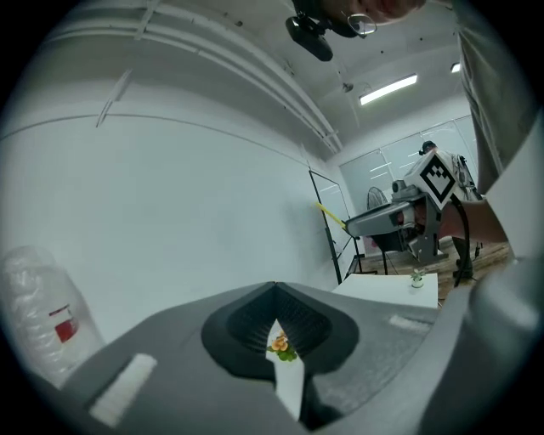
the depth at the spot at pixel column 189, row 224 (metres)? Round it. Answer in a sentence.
The estimated depth of the spot at pixel column 189, row 224 from the camera is 0.6 m.
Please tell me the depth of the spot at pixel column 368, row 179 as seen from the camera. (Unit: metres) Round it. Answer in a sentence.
In this image, the depth of the spot at pixel column 368, row 179 is roughly 2.4 m.
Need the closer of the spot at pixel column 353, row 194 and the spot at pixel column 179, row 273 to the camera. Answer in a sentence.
Checking the spot at pixel column 353, row 194 against the spot at pixel column 179, row 273, the one with less depth is the spot at pixel column 179, row 273.
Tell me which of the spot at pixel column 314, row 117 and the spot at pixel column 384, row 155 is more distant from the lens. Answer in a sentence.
Measured from the camera, the farther of the spot at pixel column 314, row 117 and the spot at pixel column 384, row 155 is the spot at pixel column 384, row 155.
